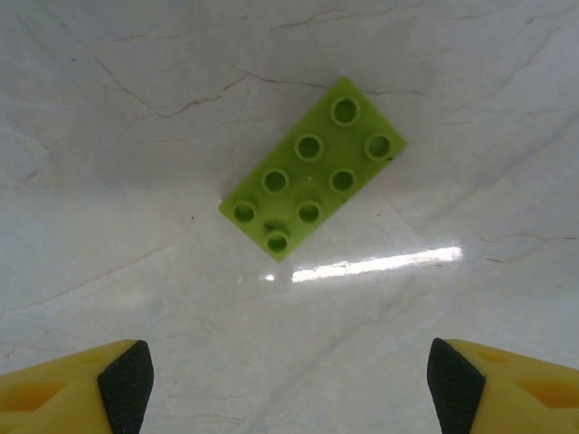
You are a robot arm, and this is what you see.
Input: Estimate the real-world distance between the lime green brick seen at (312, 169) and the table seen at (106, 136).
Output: 0.078 m.
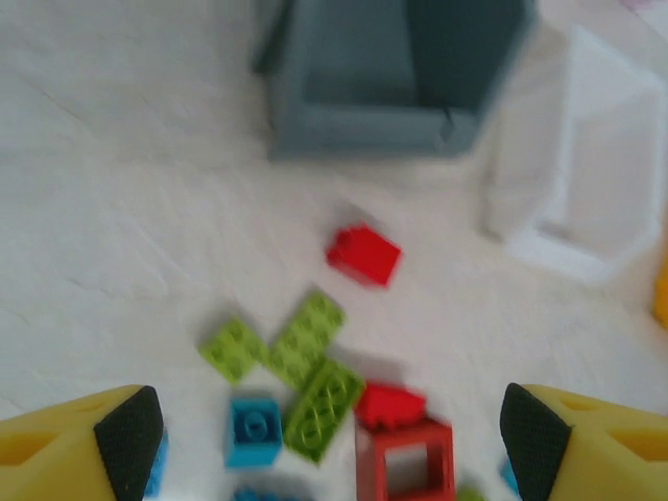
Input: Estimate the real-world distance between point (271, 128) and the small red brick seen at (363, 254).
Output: 0.112 m.
